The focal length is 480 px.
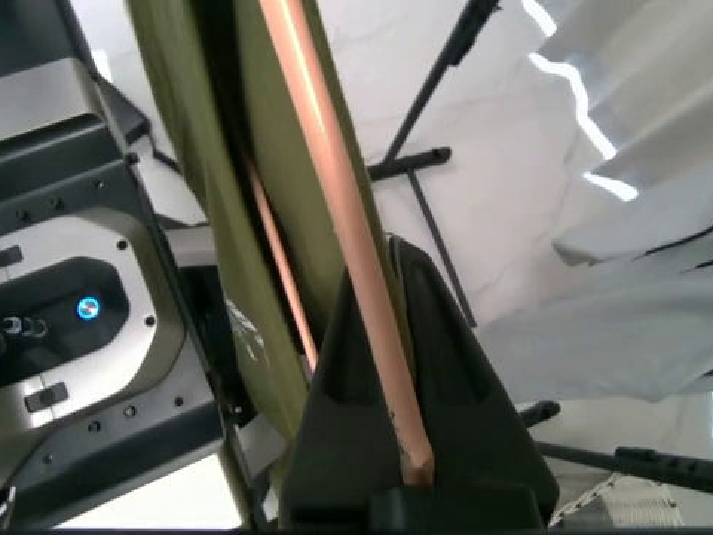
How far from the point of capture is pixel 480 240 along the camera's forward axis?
1298 millimetres

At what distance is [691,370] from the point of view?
40.8 centimetres

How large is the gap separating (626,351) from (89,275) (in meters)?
0.513

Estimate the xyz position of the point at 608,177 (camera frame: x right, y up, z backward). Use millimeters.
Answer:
(735, 262, -1413)

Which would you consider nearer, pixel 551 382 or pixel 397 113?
pixel 551 382

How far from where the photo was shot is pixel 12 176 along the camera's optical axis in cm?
35.3

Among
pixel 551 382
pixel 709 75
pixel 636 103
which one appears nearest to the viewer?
pixel 551 382

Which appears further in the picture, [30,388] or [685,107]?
[685,107]

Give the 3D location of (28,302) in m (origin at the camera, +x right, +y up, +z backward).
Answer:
(-0.240, -0.026, -0.344)

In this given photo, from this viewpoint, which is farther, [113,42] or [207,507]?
[113,42]

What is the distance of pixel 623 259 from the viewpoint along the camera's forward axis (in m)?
0.615

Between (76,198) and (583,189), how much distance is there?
4.469 ft

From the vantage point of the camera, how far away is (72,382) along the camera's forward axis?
0.327m

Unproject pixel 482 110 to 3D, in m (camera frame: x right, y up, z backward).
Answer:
(0.363, 0.454, -1.398)

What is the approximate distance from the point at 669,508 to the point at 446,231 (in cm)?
75.3

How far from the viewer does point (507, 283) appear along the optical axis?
4.206ft

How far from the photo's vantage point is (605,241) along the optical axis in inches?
25.88

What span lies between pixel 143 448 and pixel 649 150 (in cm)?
140.1

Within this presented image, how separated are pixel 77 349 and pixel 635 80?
144.8 centimetres

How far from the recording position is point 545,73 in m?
1.469

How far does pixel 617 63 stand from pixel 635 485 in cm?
109.3

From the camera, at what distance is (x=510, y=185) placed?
1356 mm

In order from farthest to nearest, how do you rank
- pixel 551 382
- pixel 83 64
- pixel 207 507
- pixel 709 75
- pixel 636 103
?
pixel 636 103
pixel 709 75
pixel 551 382
pixel 83 64
pixel 207 507
